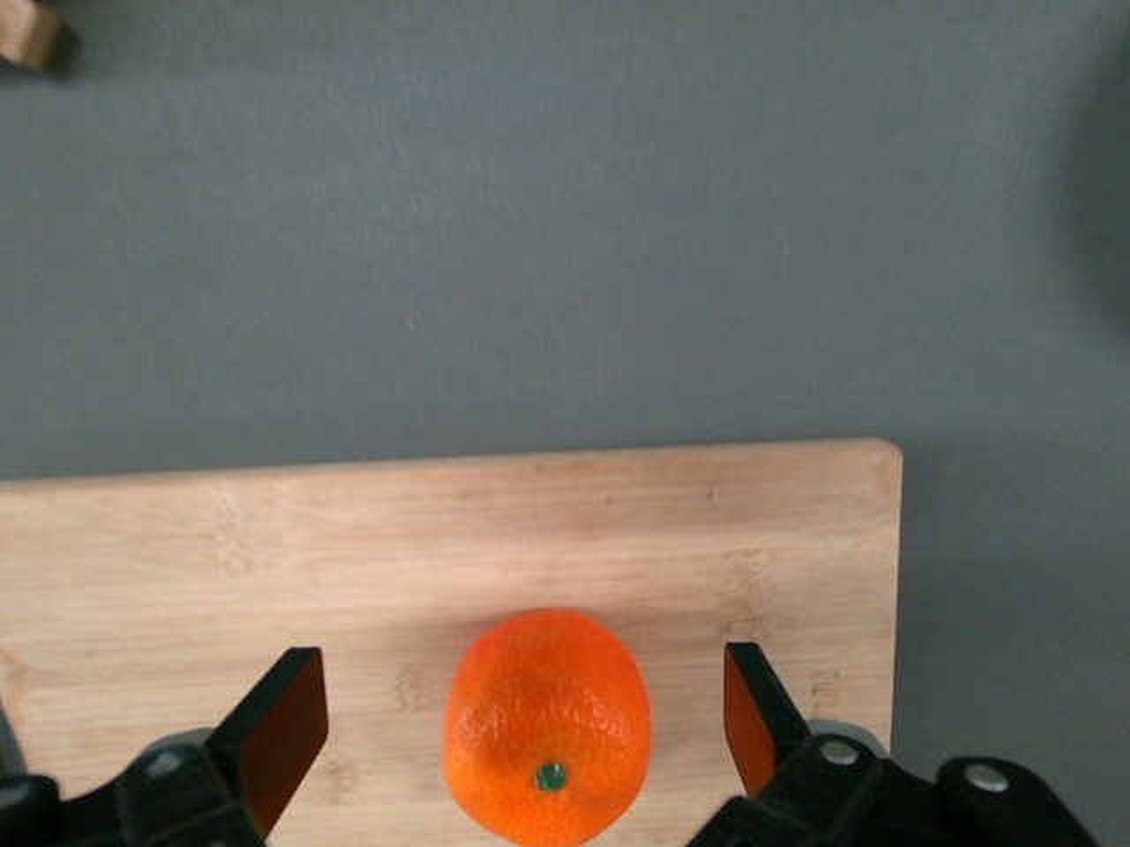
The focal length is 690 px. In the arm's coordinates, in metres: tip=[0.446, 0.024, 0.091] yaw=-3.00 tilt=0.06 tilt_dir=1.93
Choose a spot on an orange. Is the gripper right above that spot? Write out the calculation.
Orange: at (548, 722)
Where the gripper would land: (538, 572)
Gap right in the image: about 0.003 m
Gap up in the image: about -0.027 m
Image right, in the arm's axes = (cos(yaw), sin(yaw)) = (cos(-3.00), sin(-3.00)) = (-0.990, -0.141)
Image up, in the arm's axes = (-sin(yaw), cos(yaw)) = (0.141, -0.990)
Move = gap right * image right + gap up * image up = 0.003 * (-0.990, -0.141) + (-0.027) * (0.141, -0.990) = (-0.007, 0.026) m
Goal = tip + move = (0.446, 0.024) + (-0.007, 0.026) = (0.439, 0.050) m
Length of the move = sqrt((-0.007)^2 + 0.026^2) = 0.027 m
Lined up (within 0.02 m)? 0.027 >= 0.02, so no
